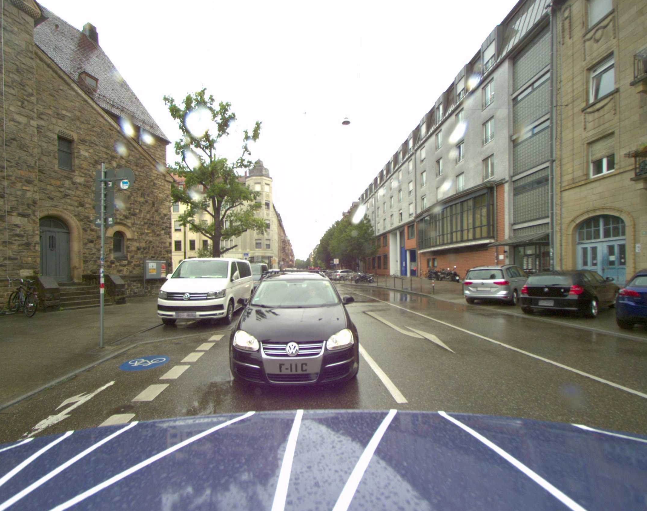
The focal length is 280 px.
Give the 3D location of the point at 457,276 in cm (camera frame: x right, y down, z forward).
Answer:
(1121, 186, 2439)

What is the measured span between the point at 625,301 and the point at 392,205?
38.5 m

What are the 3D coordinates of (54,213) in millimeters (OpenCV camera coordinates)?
(-10927, -1704, 10387)

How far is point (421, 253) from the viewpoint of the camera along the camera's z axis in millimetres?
33409

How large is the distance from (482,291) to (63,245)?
17.6m

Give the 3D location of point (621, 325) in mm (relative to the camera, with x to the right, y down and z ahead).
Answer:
(7012, 1696, 7098)

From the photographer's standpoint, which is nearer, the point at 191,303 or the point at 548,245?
the point at 191,303

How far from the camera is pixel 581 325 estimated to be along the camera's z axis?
27.6 ft

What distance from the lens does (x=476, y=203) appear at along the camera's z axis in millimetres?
22815

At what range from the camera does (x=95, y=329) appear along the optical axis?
6.85m

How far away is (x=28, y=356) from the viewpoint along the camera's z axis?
470 cm

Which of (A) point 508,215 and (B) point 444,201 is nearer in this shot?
(A) point 508,215

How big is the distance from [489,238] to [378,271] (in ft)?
100.0

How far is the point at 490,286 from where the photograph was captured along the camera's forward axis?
11.6 metres

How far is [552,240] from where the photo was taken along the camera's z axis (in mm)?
16718

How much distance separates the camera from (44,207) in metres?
10.1

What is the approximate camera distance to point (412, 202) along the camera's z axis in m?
36.3

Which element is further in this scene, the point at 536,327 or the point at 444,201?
the point at 444,201

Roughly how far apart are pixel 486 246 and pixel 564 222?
6.37 m

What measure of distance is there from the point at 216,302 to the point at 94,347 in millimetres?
2691

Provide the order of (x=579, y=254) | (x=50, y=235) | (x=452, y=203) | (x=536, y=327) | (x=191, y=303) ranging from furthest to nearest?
(x=452, y=203) > (x=579, y=254) > (x=50, y=235) > (x=536, y=327) > (x=191, y=303)

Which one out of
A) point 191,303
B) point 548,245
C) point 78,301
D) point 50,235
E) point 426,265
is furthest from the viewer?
point 426,265

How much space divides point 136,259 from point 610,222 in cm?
2495
